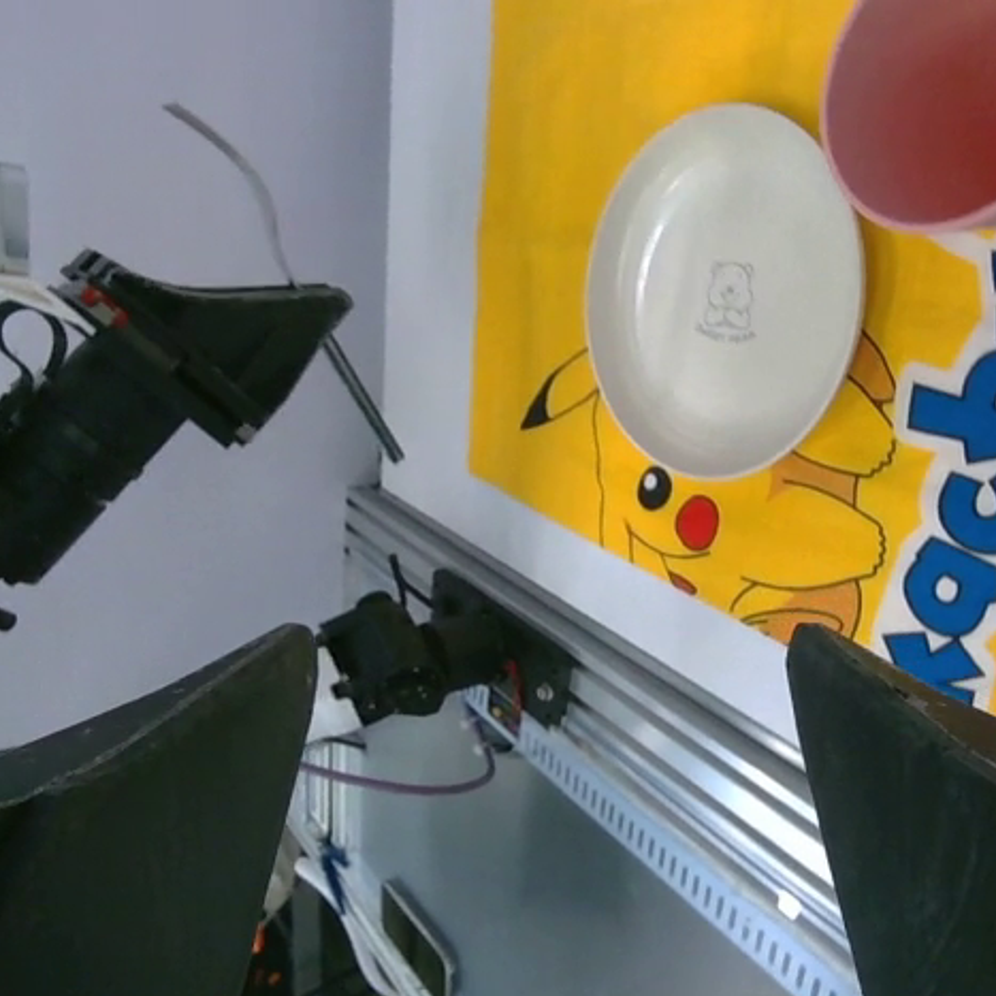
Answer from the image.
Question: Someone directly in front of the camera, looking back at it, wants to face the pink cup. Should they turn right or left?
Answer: left

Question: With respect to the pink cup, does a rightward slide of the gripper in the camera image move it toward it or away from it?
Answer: toward it

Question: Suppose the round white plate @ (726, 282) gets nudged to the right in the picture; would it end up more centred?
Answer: no

